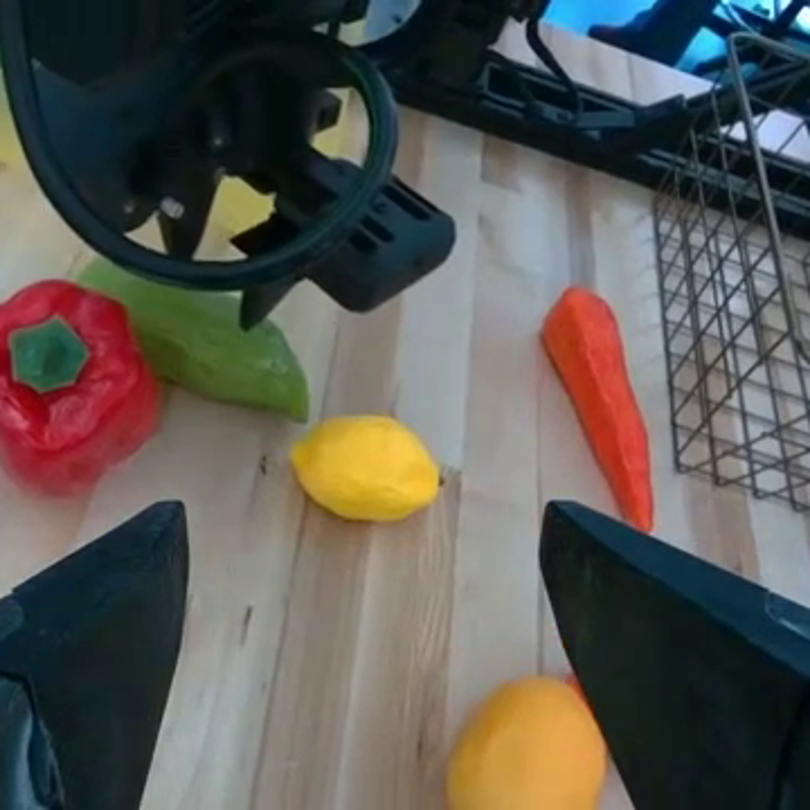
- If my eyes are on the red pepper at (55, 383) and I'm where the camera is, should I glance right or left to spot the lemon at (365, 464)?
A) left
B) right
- B
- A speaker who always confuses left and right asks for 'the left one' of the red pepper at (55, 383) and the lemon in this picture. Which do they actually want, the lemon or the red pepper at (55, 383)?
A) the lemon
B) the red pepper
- A
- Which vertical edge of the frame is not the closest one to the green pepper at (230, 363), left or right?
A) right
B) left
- A
